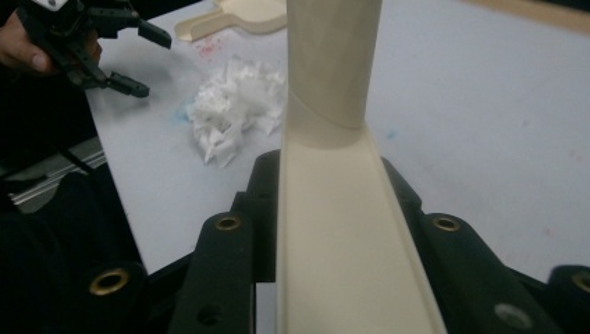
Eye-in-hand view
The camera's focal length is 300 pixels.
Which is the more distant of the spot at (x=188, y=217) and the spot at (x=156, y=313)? spot at (x=188, y=217)
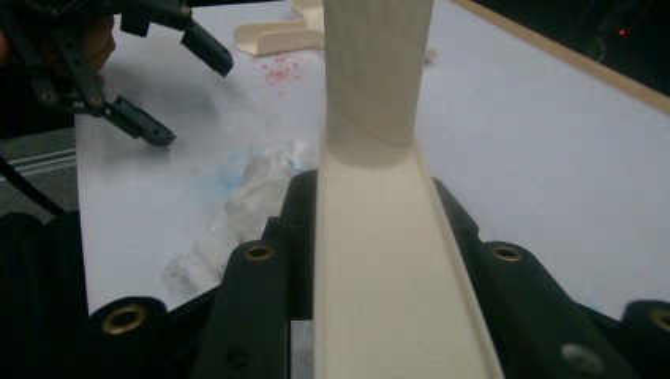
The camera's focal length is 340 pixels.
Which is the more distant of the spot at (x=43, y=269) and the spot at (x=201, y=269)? spot at (x=43, y=269)
